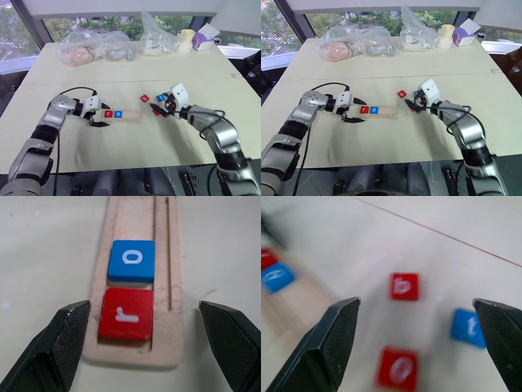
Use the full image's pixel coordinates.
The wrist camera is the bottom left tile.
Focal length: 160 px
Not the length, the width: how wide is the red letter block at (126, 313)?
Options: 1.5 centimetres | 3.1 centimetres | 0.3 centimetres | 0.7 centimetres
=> 3.1 centimetres
